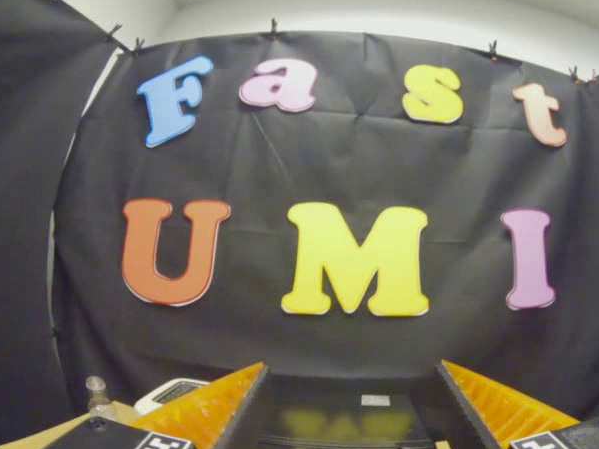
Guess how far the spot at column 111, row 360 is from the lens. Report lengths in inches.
27.2 in

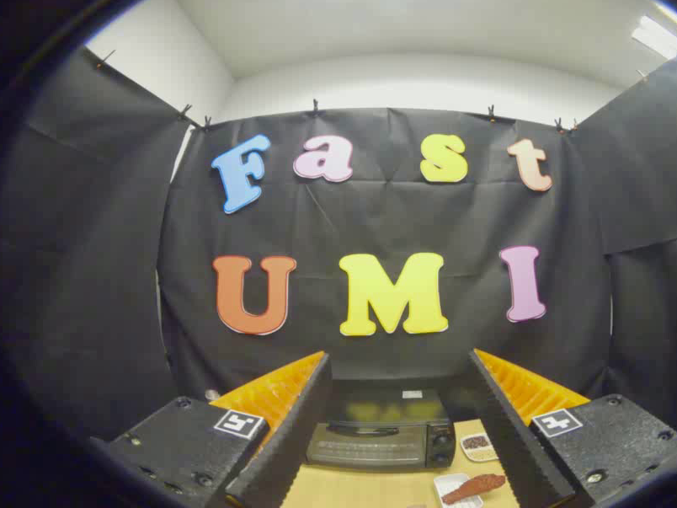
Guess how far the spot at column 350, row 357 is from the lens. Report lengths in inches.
31.5 in

